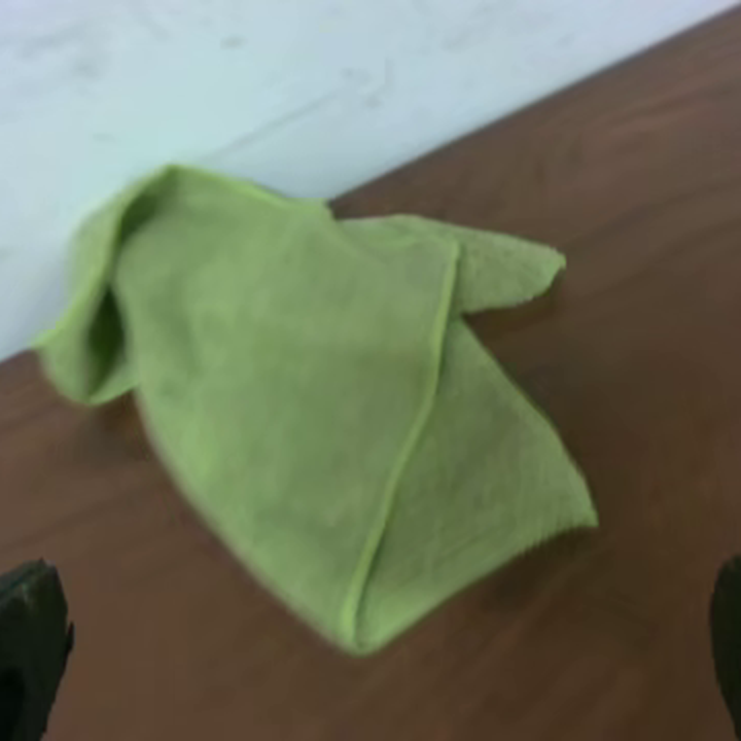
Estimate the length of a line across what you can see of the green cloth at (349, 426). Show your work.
Actual size ~ 22.8 cm
Opposite edges: (42, 360), (579, 476)
Size in pixels = sqrt((579 - 42)**2 + (476 - 360)**2) = 549 px
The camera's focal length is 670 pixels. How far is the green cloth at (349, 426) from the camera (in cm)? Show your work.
Distance = focal length * actual size / size in pixels = 670 * 22.8 / 549 = 27.8 cm
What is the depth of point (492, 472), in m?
0.253
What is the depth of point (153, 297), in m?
0.289
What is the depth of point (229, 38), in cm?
30.2
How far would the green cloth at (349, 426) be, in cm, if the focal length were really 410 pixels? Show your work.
Distance = focal length * actual size / size in pixels = 410 * 22.8 / 549 = 17.0 cm
